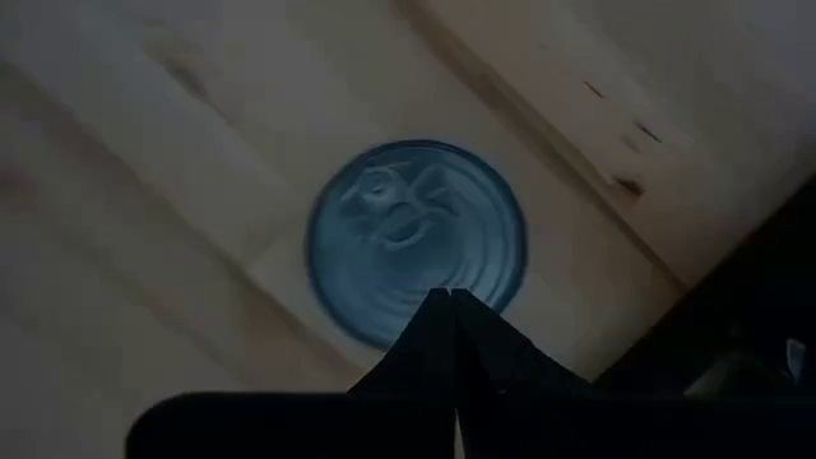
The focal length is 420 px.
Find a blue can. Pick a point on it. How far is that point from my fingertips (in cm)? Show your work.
Where the fingertips would meet: pixel (449, 302), depth ≈ 10.9 cm
Blue can: pixel (415, 242), depth ≈ 19.3 cm
Forward = object depth - fingertip depth = 19.3 - 10.9 = 8.4 cm
Right of the fingertips ≈ -0.8 cm
Down from the fingertips ≈ -1.3 cm
Total distance = √(forward² + right² + down²) = √(8.4² + (-0.8)² + (-1.3)²) = 8.5 cm
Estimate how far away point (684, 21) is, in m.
0.178
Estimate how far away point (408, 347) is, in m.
0.070
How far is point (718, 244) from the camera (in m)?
0.195
